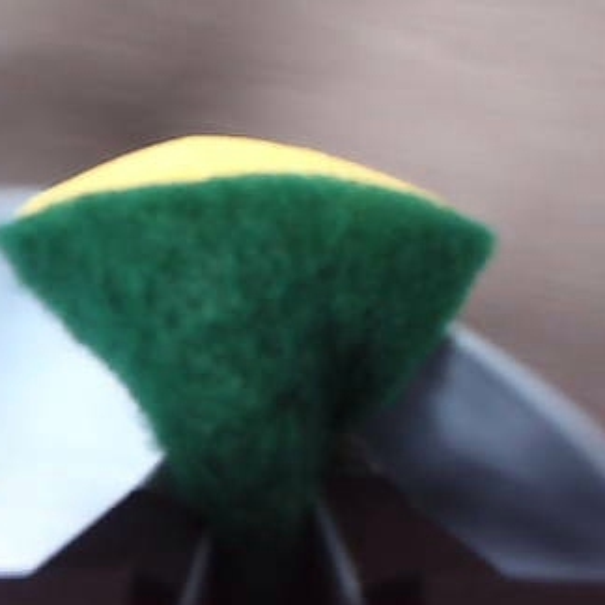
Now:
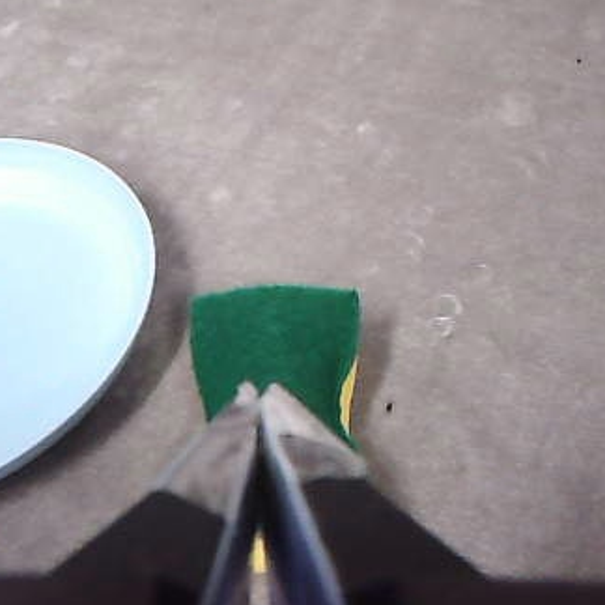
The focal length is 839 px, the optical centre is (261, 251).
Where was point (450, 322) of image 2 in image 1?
out of view
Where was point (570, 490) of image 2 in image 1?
out of view
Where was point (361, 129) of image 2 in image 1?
out of view
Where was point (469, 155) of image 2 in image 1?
out of view
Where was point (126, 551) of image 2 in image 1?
on the gripper
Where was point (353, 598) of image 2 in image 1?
on the gripper
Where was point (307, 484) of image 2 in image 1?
on the gripper
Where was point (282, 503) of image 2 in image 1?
on the gripper
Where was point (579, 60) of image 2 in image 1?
out of view
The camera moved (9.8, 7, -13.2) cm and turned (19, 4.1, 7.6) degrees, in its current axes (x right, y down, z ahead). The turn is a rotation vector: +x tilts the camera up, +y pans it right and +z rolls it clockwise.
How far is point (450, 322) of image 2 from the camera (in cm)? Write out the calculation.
In image 1: out of view, so can't triangulate
Estimated depth ≈ 34.7 cm
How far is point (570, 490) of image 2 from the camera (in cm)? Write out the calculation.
In image 1: out of view, so can't triangulate
Estimated depth ≈ 29.4 cm
